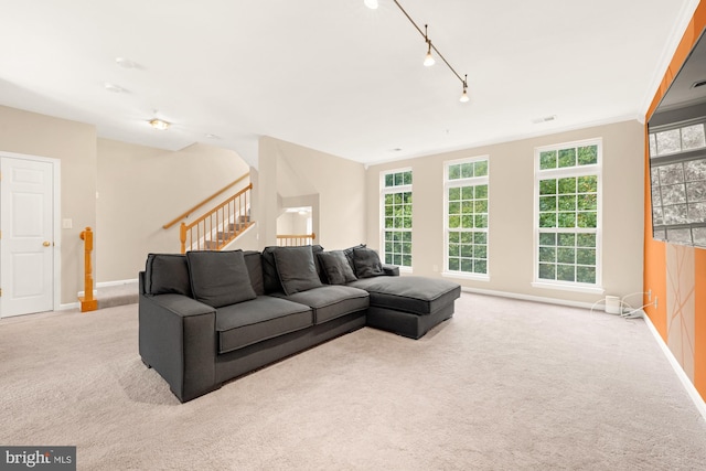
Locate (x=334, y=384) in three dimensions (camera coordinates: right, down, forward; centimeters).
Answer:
(-13, 109, 220)

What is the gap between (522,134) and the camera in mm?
4770

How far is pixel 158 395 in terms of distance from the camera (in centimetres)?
204

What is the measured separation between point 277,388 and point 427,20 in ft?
9.48

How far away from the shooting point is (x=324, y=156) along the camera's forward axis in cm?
595

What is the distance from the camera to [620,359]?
8.73 feet

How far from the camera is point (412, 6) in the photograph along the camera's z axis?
2.07 m

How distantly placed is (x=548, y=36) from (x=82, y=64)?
4143mm

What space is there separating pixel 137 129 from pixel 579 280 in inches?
283

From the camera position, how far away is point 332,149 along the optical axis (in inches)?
227

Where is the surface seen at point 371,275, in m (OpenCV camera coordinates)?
(0.25, 0.54, 4.11)

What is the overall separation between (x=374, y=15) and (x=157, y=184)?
18.2 ft

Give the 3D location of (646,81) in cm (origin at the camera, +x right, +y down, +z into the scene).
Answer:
(303, -159, 309)

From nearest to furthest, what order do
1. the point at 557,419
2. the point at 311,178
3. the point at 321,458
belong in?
1. the point at 321,458
2. the point at 557,419
3. the point at 311,178

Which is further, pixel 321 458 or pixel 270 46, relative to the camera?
pixel 270 46

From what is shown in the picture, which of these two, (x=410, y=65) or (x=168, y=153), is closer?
(x=410, y=65)

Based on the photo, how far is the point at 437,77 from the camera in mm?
3027

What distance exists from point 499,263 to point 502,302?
2.47 ft

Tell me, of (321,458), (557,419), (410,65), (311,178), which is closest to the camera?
(321,458)

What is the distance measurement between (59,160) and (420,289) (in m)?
5.15

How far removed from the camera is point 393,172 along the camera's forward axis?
6621mm

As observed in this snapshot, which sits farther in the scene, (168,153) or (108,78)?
(168,153)

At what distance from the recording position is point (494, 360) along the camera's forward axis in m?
2.63
